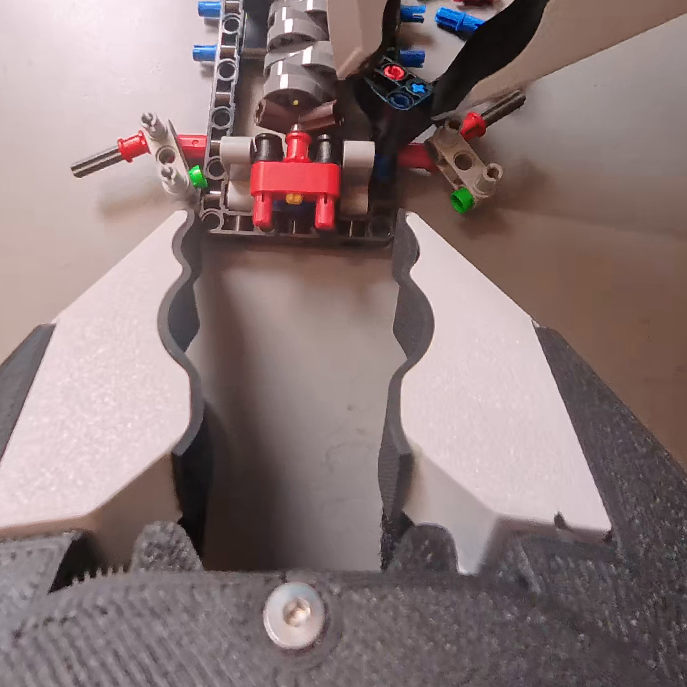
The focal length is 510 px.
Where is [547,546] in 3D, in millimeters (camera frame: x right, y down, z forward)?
(23, 23, 67)

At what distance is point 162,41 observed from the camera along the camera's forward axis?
0.491 feet

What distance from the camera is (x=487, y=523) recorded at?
0.069 meters

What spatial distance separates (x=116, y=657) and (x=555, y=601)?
0.147 feet

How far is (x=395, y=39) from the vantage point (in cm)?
15.2

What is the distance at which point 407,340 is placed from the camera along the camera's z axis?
112 millimetres

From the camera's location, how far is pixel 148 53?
0.149 meters

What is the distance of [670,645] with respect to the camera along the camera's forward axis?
0.061 meters

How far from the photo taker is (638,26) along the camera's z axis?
0.286 feet

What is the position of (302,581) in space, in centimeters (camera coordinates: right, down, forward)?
(-0.5, 2.4, 5.7)

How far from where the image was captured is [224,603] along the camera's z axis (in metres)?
0.055

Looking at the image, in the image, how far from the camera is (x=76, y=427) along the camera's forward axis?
0.073 meters

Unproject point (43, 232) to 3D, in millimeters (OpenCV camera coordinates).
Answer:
(-92, -34, 144)
